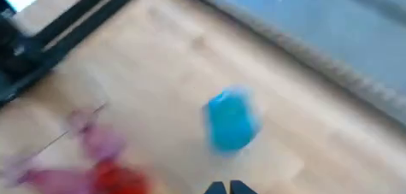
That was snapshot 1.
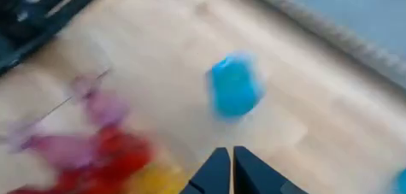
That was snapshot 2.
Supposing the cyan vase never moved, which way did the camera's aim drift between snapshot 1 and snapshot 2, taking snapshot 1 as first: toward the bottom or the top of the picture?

the bottom

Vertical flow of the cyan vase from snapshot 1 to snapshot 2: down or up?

up

